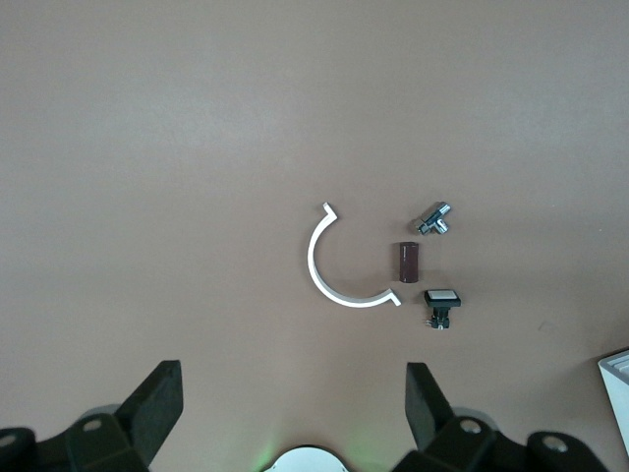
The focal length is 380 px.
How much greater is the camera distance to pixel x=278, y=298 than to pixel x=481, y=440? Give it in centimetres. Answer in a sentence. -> Relative to the camera, pixel x=278, y=298 is deeper than pixel x=481, y=440 by 54.1 centimetres.
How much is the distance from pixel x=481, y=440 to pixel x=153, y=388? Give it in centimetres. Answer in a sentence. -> A straight line from pixel x=481, y=440 to pixel x=153, y=388 would be 10.3 centimetres long.
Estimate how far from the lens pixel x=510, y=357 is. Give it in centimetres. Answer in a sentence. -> The z-distance from the camera to pixel x=510, y=357 is 64.4 centimetres.
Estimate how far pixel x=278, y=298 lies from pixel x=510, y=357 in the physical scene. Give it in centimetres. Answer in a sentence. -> Measured point to point, pixel x=510, y=357 and pixel x=278, y=298 are 40.7 centimetres apart.
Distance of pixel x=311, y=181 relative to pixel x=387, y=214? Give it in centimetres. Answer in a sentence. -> Measured point to point, pixel x=387, y=214 and pixel x=311, y=181 are 13.2 centimetres apart.
